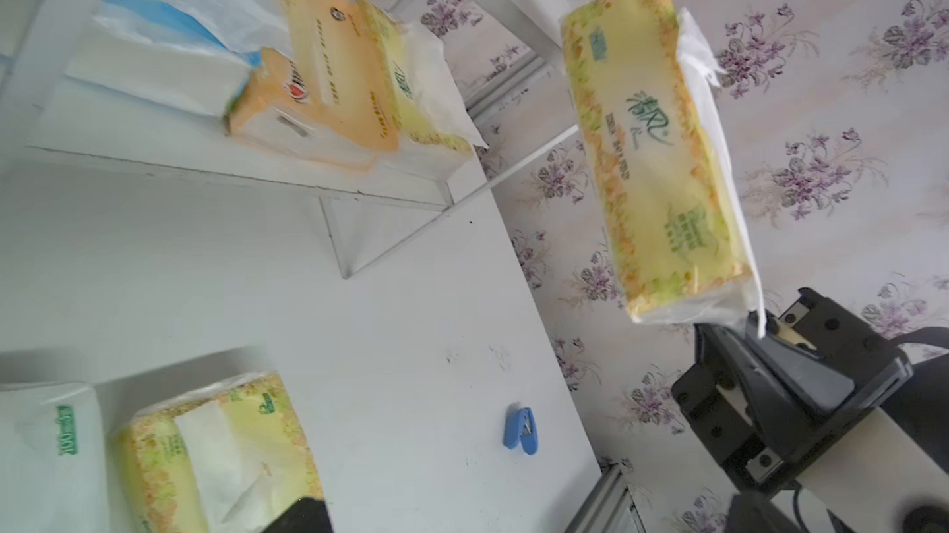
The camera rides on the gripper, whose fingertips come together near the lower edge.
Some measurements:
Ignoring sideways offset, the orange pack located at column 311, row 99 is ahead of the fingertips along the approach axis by 0.221 m.
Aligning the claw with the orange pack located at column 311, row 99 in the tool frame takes 0.134 m left and 0.050 m up.
